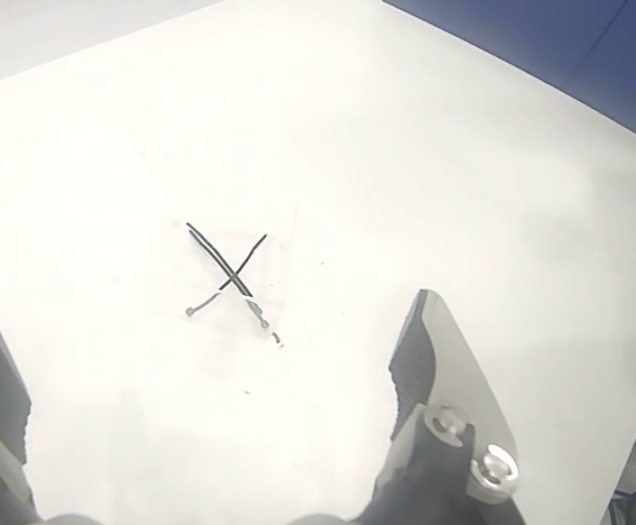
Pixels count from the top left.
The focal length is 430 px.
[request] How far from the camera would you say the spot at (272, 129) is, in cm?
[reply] approximately 42.4 centimetres
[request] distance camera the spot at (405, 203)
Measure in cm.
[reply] approximately 40.7 centimetres
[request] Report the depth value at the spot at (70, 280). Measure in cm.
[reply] approximately 27.1 centimetres
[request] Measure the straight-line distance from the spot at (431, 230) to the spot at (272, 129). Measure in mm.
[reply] approximately 172 millimetres
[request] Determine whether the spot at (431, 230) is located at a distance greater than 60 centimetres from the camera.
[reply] no
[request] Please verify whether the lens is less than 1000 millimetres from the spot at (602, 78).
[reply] yes
